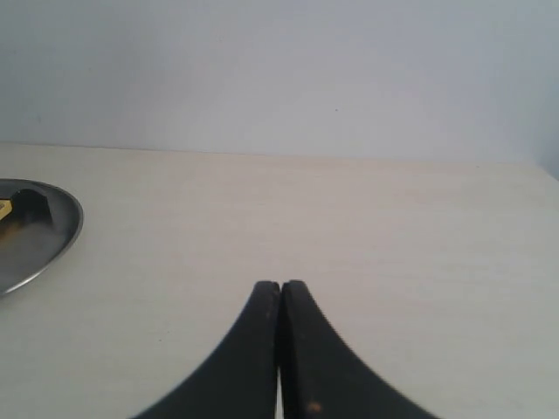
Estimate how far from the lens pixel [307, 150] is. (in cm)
69.2
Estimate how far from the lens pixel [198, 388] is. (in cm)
6.8
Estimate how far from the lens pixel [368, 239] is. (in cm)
50.2
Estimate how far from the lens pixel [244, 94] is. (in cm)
64.8
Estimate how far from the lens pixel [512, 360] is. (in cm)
35.9
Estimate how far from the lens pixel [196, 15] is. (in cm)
59.3
